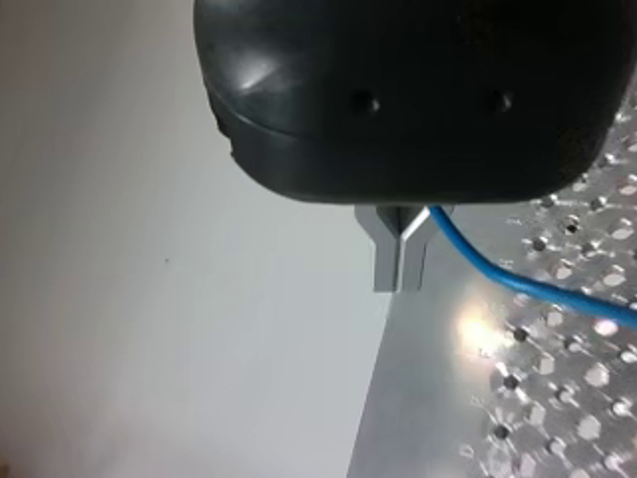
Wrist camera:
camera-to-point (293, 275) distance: 4 feet
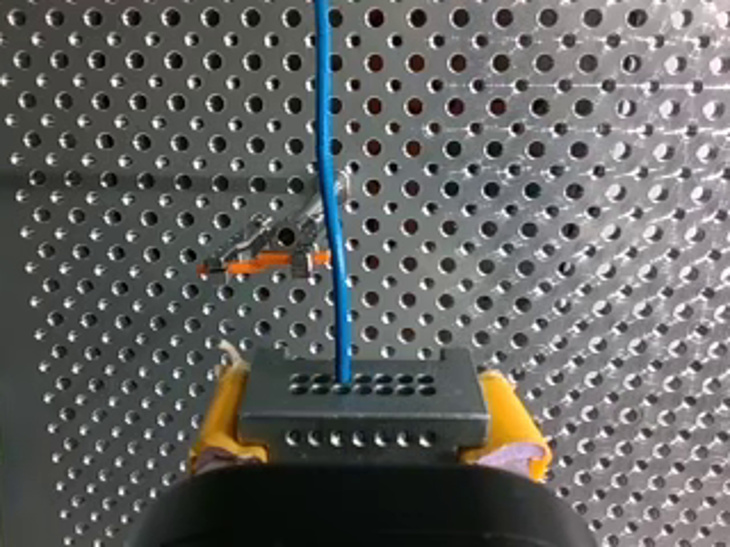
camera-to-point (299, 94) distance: 1 foot
